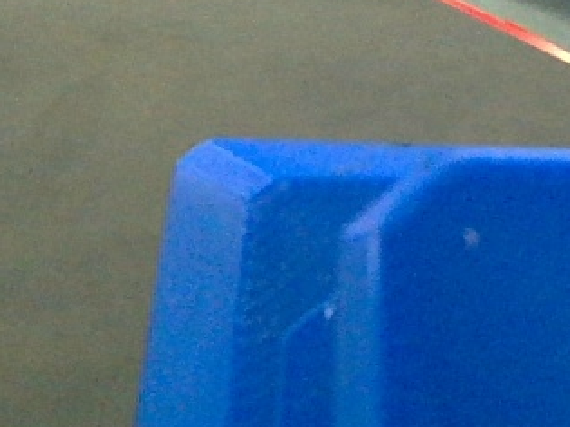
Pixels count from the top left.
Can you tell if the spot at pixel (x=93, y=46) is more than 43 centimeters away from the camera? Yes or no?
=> yes
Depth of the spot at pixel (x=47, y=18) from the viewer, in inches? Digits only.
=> 36.2
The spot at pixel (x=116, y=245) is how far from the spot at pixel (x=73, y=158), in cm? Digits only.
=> 14.0
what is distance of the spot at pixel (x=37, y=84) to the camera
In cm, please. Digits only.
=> 74.6
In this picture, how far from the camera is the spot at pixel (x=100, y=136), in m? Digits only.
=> 0.646
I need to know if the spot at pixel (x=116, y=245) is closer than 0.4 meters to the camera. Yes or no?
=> no
